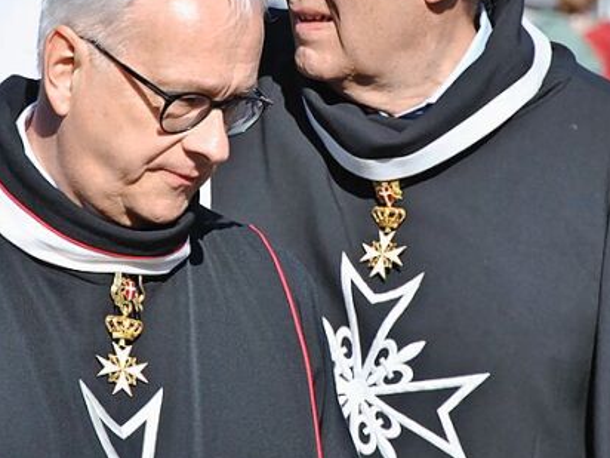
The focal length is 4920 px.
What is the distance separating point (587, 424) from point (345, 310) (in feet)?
1.25

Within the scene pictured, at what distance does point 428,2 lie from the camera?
21.7ft

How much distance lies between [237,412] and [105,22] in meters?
0.48

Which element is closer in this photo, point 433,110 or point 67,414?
point 67,414

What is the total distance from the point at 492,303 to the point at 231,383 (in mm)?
1107

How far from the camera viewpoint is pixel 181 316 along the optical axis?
551 cm

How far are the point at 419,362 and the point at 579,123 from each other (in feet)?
1.39

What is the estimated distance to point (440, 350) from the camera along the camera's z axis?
259 inches

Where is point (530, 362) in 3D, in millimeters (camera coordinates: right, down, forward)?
(298, 176, 6510)

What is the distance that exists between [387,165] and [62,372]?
141 centimetres

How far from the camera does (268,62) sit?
23.0 feet

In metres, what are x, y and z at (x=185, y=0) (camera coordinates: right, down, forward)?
(-0.13, -0.25, 5.34)

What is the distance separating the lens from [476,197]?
6.69 meters

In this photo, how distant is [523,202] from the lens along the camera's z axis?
21.9 ft

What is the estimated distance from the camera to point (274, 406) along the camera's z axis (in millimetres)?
5549

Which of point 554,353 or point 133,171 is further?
point 554,353

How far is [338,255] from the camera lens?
6.71m

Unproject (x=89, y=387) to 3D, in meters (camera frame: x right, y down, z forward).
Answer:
(-0.23, 0.17, 5.36)

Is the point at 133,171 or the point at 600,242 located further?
the point at 600,242

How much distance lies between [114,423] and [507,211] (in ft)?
4.60

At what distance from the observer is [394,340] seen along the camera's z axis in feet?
21.7
